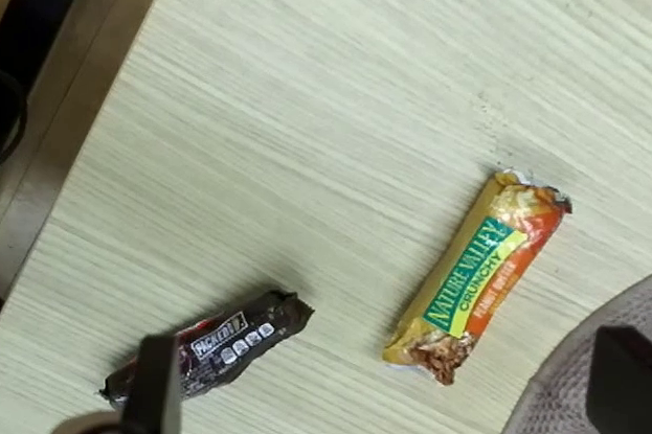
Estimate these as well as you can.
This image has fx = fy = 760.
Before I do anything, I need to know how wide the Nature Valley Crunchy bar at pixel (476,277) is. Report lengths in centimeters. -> About 4.1 centimeters.
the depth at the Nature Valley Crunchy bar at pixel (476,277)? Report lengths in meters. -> About 0.409 meters.
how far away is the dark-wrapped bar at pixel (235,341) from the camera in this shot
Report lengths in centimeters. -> About 41.5 centimeters.
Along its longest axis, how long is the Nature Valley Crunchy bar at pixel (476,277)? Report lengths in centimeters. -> About 12.0 centimeters.
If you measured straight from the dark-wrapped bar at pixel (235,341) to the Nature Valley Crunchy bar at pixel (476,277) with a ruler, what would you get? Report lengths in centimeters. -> About 13.4 centimeters.
